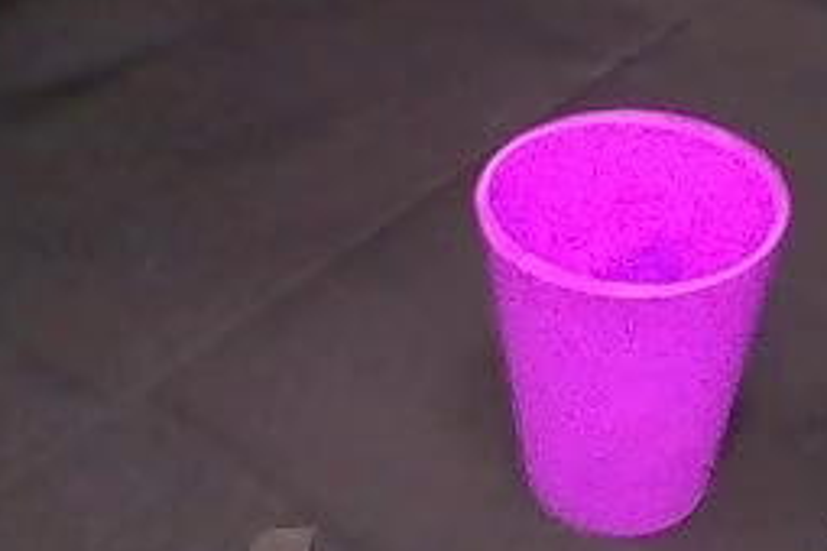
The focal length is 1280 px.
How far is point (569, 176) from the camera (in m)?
0.295
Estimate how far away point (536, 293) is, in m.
0.251
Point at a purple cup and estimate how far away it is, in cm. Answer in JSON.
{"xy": [630, 222], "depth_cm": 30.3}
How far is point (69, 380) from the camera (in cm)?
33.9
